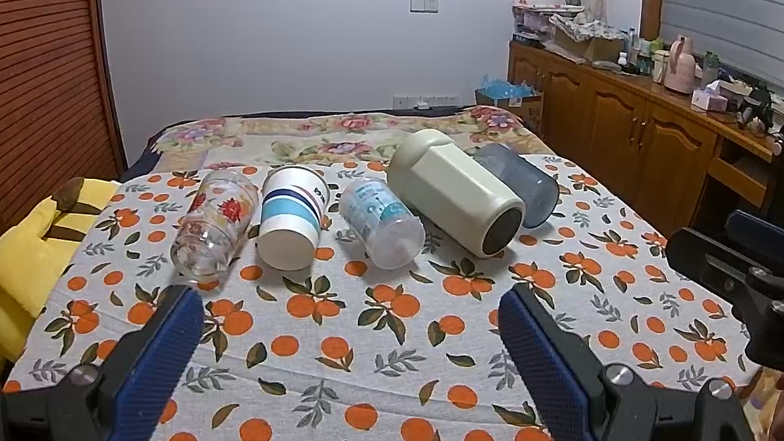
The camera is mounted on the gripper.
width check, the white paper cup at (295, 195) vs 10 centimeters: is it wider
Answer yes or no.
No

dist the white paper cup at (295, 195) to the orange-print cloth at (350, 414), in centimeters? Number only.
20.1

